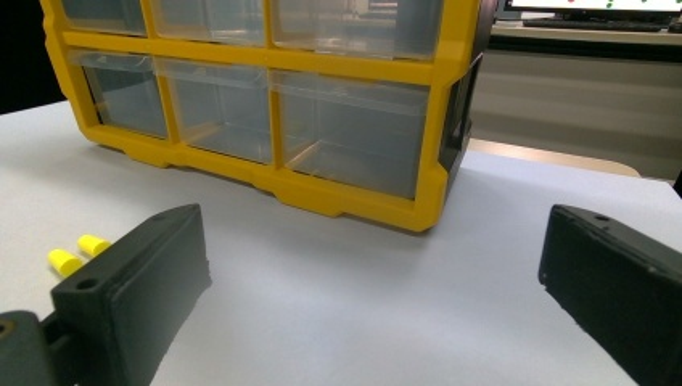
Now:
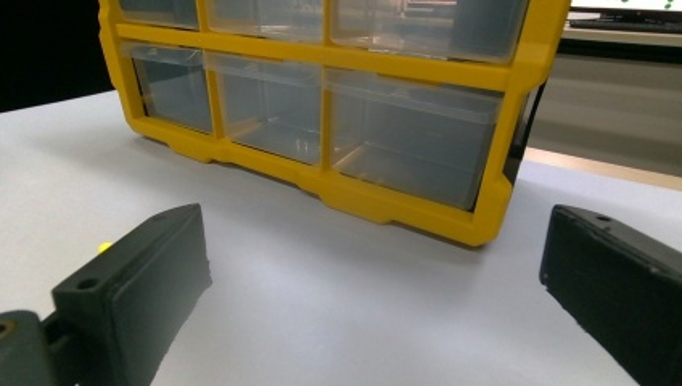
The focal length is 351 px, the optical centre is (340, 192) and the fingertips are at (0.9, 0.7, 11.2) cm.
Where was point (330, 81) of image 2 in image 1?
[276, 82]
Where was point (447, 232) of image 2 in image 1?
[393, 220]
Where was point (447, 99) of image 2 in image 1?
[382, 94]
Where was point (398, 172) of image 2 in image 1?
[348, 167]
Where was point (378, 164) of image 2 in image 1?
[330, 161]
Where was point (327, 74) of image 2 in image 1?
[272, 76]
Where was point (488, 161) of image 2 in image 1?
[422, 151]
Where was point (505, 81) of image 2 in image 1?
[430, 76]
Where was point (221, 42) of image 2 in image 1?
[169, 48]
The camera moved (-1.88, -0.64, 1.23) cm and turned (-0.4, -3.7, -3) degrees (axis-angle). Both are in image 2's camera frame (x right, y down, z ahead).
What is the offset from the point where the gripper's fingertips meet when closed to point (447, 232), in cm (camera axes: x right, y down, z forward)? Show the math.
Match in image 1: (393, 220)
Lens distortion: small
With the camera's turn undone = (393, 220) rotated by (0.4, 3.7, 3) degrees = (415, 221)
Disparity in x = 415 − 447 = -32 px
Pixels from centre = 415 − 340 = 75 px
Depth = (focal length × move right − pixels from centre × move ahead) ÷ disparity = (351 × (-1.88) − 75 × 1.23) ÷ (-32) = (-659.88 − 92.25) ÷ (-32) = -752.13 ÷ (-32) = 23.5 cm
Right of the camera = (x − centre x) × depth ÷ focal length = (447 − 340) × 23.5 ÷ 351 = 7.2 cm
Down from the camera = (y − centre y) × depth ÷ focal length = (232 − 192) × 23.5 ÷ 351 = 2.7 cm
From the fingertips = (right, down, depth) − fingertips = (7.2, 2.7, 23.5) − (0.9, 0.7, 11.2) = (6.3, 2.0, 12.3) cm
Would the fingertips close on that exact spot? no
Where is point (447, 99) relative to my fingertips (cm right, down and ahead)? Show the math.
Match in image 1: (382, 94)
Lens distortion: small
With the camera's turn undone = (382, 94) rotated by (0.4, 3.7, 3) degrees = (411, 93)
Disparity in x = 411 − 447 = -36 px
Pixels from centre = 411 − 340 = 71 px
Depth = (focal length × move right − pixels from centre × move ahead) ÷ disparity = (351 × (-1.88) − 71 × 1.23) ÷ (-36) = (-659.88 − 87.33) ÷ (-36) = -747.21 ÷ (-36) = 20.8 cm
Right of the camera = (x − centre x) × depth ÷ focal length = (447 − 340) × 20.8 ÷ 351 = 6.3 cm
Down from the camera = (y − centre y) × depth ÷ focal length = (99 − 192) × 20.8 ÷ 351 = -5.5 cm
From the fingertips = (right, down, depth) − fingertips = (6.3, -5.5, 20.8) − (0.9, 0.7, 11.2) = (5.4, -6.2, 9.6) cm
Would the fingertips close on that exact spot? no
